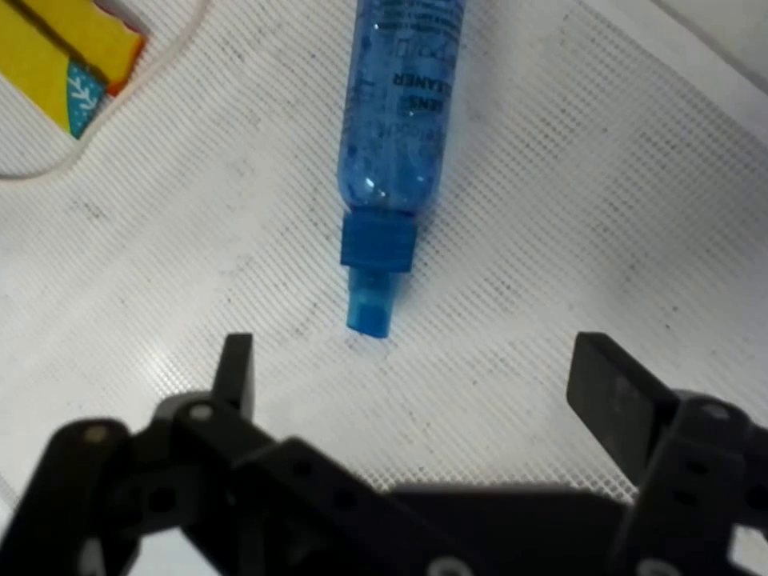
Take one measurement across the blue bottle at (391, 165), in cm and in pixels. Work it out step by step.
Actual size ≈ 3.1 cm
Endpoints: (339, 159), (440, 171)
Size in pixels = √((440 − 339)² + (171 − 159)²) = 102 px
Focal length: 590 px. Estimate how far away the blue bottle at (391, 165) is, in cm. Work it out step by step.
Depth = focal length × actual size ÷ size in pixels = 590 × 3.1 ÷ 102 = 17.9 cm
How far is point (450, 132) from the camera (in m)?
0.188
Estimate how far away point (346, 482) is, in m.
0.089
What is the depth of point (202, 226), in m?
0.215
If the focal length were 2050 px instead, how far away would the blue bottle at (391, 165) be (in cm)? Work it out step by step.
Depth = focal length × actual size ÷ size in pixels = 2050 × 3.1 ÷ 102 = 62.3 cm
